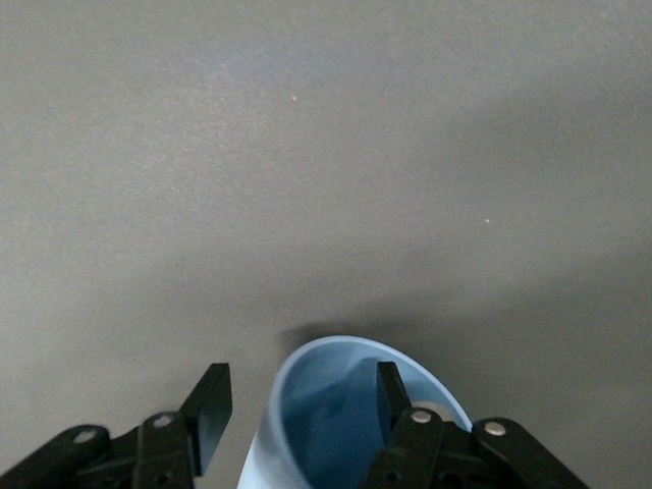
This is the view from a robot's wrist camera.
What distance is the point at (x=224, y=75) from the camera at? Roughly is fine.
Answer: 152 mm
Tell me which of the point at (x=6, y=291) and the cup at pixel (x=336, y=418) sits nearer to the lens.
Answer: the cup at pixel (x=336, y=418)
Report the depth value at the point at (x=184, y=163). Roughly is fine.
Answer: 166 mm
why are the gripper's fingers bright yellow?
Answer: they're not yellow, they're black
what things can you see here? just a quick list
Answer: a pale-blue cup, two black gripper fingers, a grey surface
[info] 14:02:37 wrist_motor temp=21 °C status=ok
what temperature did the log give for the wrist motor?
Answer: the log gives the wrist motor temperature as 21 °c.
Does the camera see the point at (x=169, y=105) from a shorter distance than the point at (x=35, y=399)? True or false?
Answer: true
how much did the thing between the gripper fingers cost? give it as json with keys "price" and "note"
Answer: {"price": null, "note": "can't tell the price from a photo"}
